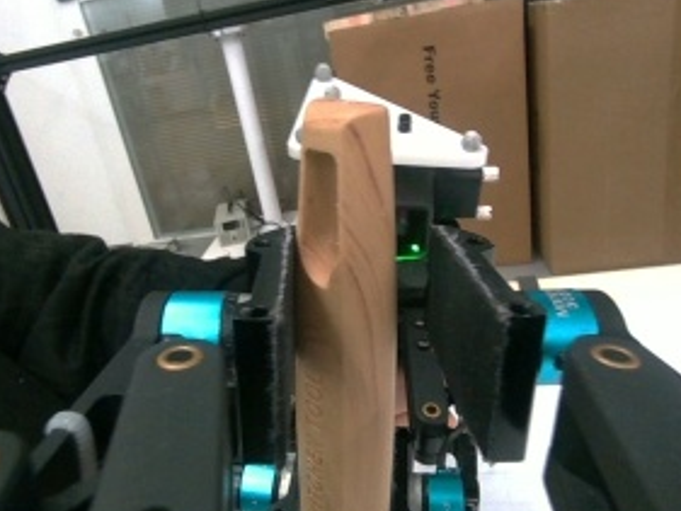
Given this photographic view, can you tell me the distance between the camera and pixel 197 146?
239.6 cm

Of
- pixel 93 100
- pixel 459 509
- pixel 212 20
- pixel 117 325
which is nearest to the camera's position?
pixel 459 509

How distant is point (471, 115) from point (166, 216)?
1.528 m

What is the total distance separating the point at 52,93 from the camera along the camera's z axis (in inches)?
89.35

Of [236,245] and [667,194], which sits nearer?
[667,194]

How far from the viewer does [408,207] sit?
0.615 feet

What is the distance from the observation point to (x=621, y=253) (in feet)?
5.933

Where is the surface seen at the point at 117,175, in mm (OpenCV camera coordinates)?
(-1046, -375, 2403)

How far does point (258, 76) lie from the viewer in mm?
2238

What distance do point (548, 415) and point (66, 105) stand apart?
2478 millimetres

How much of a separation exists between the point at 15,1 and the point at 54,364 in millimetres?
2529

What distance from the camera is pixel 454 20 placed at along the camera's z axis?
1.655 meters

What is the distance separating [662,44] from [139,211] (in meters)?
2.140

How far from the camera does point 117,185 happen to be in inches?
95.38

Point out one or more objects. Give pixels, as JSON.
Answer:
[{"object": "handle", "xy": [347, 325]}]

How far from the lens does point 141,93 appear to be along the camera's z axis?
230.8 centimetres

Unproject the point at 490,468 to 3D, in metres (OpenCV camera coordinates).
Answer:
(0.100, 0.142, 0.358)

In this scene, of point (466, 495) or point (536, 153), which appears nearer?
point (466, 495)
